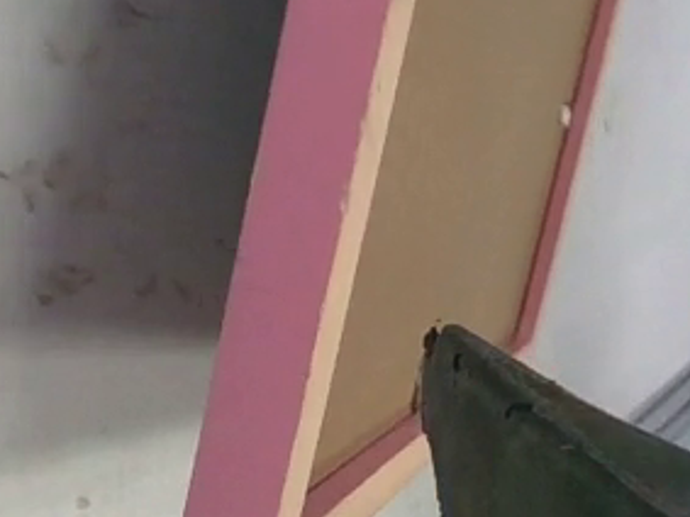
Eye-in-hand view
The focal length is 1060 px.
closer: the spot at (345, 228) or the spot at (498, 242): The spot at (345, 228)
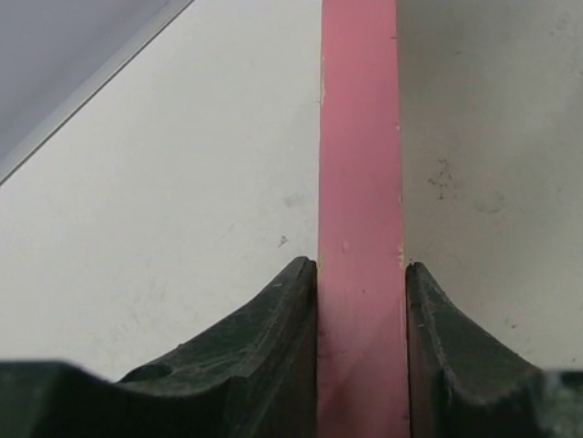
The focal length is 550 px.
closer: the spot at (98, 128) or the spot at (282, 318): The spot at (282, 318)
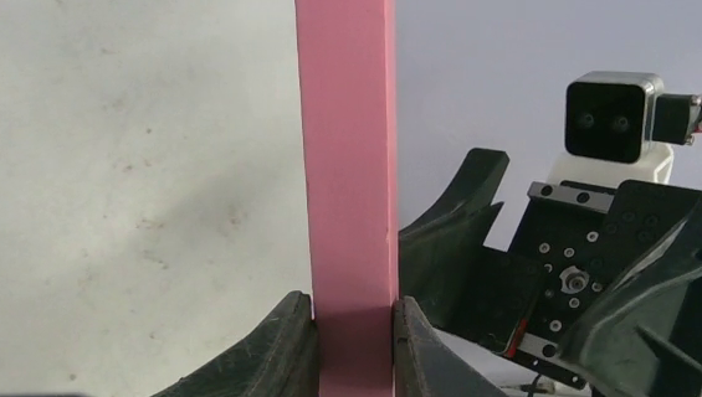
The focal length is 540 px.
closer: the spot at (481, 288) or the spot at (527, 103): The spot at (481, 288)
